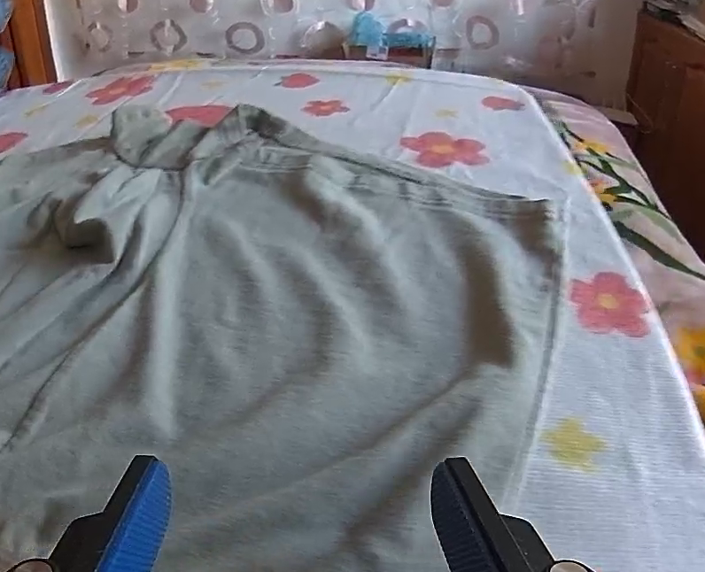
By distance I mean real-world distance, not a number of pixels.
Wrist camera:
the spot at (x=467, y=399)–the spot at (x=233, y=208) distance = 4.4 in
the spot at (x=403, y=452)–the spot at (x=459, y=571) distance = 1.5 in
the spot at (x=552, y=432)–the spot at (x=233, y=515) distance = 3.4 in
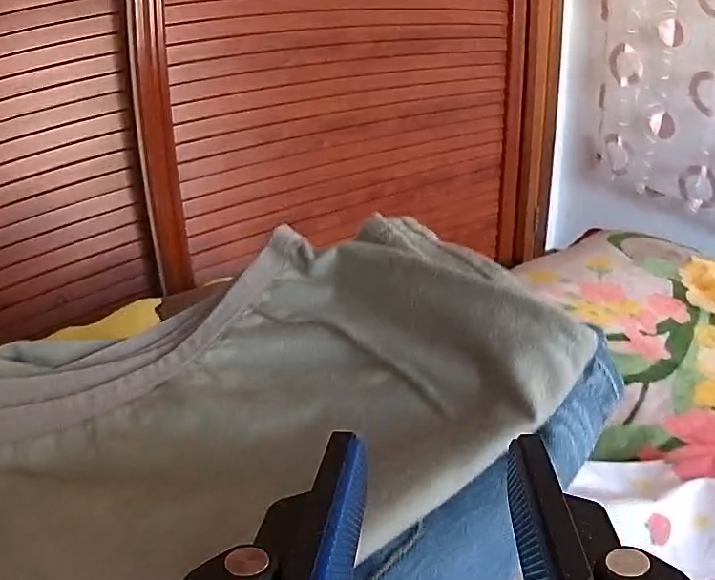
the spot at (x=710, y=7)–the spot at (x=168, y=10) distance = 63.6 in
the spot at (x=444, y=142)–the spot at (x=300, y=170) distance = 12.2 in
the spot at (x=400, y=578)–the spot at (x=203, y=352) distance = 4.6 in
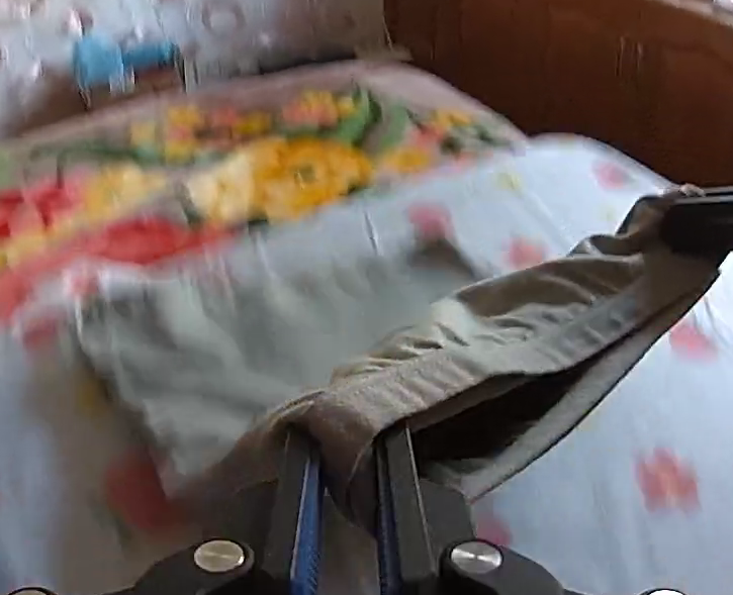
the spot at (x=22, y=352)–the spot at (x=23, y=522) distance = 4.7 in
the spot at (x=709, y=82)–the spot at (x=101, y=147) distance = 55.8 in
the spot at (x=32, y=334)–the spot at (x=71, y=111) distance = 73.4 in
